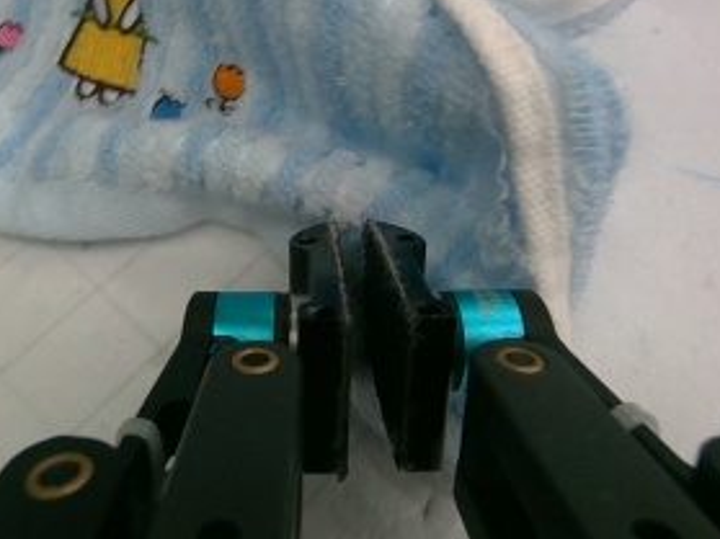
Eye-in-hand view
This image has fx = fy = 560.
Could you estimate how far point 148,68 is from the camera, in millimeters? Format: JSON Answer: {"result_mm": 124}
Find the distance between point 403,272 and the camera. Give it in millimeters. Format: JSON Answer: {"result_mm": 79}
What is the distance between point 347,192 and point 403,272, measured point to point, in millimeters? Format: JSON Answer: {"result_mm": 23}
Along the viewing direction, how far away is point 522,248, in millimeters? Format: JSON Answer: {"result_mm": 90}
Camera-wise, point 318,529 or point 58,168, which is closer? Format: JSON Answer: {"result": "point 318,529"}
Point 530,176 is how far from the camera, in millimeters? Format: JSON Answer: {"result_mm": 85}
